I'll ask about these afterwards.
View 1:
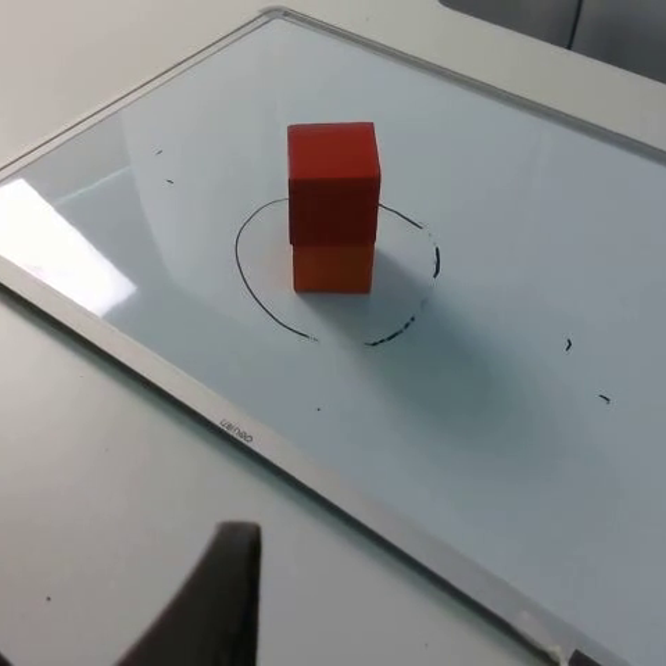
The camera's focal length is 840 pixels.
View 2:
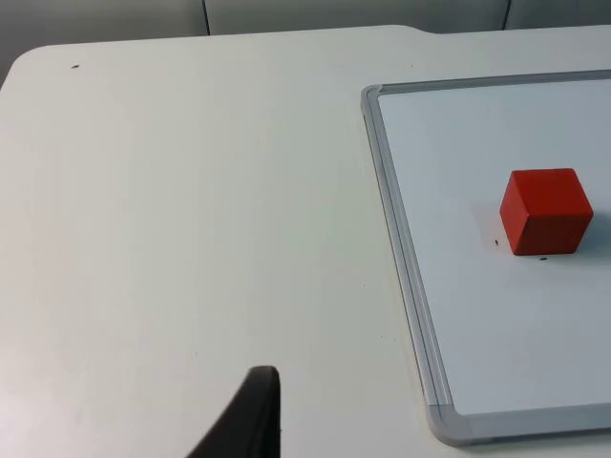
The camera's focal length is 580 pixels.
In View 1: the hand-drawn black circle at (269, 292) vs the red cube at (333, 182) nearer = The red cube
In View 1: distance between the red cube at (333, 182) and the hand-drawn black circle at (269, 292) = 0.104 m
